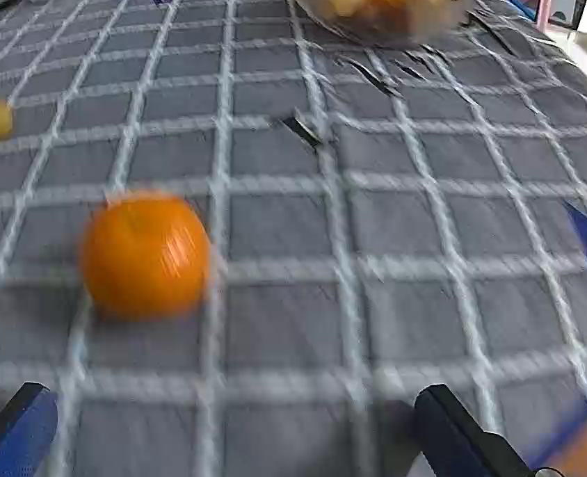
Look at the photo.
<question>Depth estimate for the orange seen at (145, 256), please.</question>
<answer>0.108 meters</answer>
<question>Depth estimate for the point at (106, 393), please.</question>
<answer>0.110 meters</answer>
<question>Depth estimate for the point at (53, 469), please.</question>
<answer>0.093 meters</answer>
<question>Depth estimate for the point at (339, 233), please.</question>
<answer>0.149 meters</answer>
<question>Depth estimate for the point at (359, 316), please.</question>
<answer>0.130 meters</answer>
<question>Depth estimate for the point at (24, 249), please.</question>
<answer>0.138 meters</answer>
